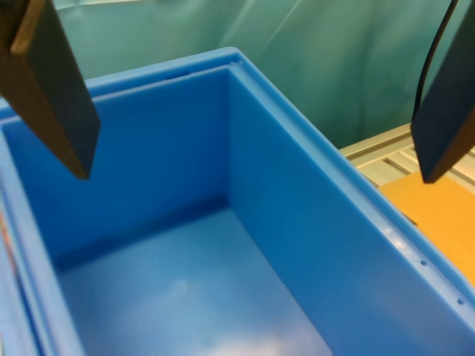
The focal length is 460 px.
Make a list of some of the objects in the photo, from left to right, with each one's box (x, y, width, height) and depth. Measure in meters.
1. blue plastic bin: [0, 49, 475, 307]; 0.350 m
2. teal curtain: [56, 0, 394, 148]; 0.574 m
3. orange sheet: [380, 173, 95, 113]; 0.401 m

